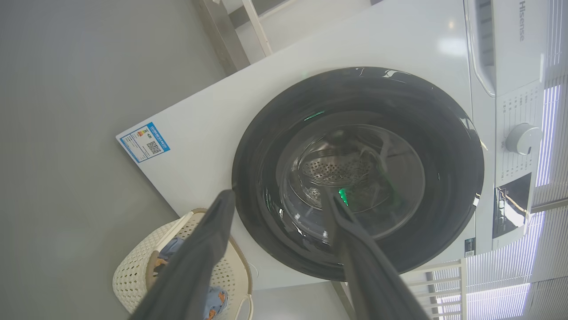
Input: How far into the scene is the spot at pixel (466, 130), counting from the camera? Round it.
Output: Close to 35 centimetres.
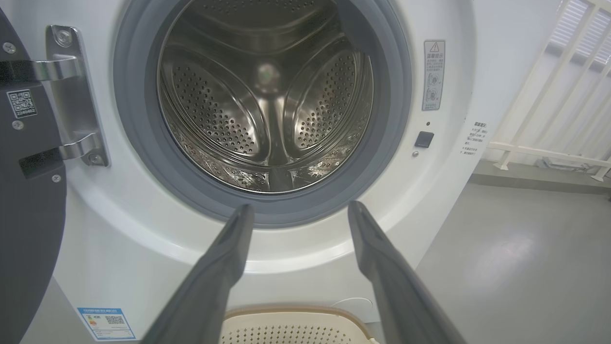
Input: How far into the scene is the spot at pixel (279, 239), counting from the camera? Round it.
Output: Close to 37 centimetres.
